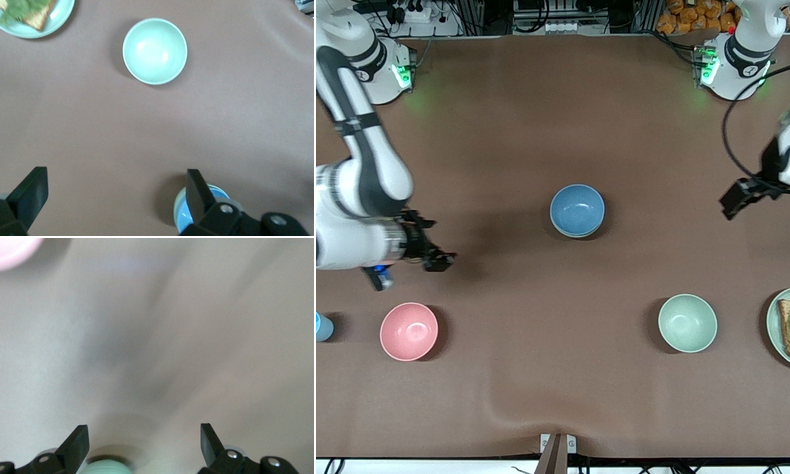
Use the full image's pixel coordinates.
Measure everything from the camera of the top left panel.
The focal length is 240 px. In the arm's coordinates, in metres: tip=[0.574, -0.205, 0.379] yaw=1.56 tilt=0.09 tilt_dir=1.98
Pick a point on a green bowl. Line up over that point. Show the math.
Green bowl: at (176, 212)
Going straight down, the gripper lands at: (113, 111)
Offset right in the picture ≈ 0.130 m
Offset up in the picture ≈ -0.219 m
Picture right, in the arm's axes = (cos(yaw), sin(yaw)) = (cos(1.56), sin(1.56)) = (0.011, 1.000)
Picture up, in the arm's axes = (-sin(yaw), cos(yaw)) = (-1.000, 0.011)
Move = offset right × picture right + offset up × picture up = 0.130 × (0.011, 1.000) + (-0.219) × (-1.000, 0.011) = (0.220, 0.128) m
Target = tip + move = (0.574, -0.205) + (0.220, 0.128) = (0.794, -0.077) m
Distance to move = √(0.220² + 0.128²) = 0.255 m
Already lined up (within 0.02 m)? 0.255 ≥ 0.02, so no
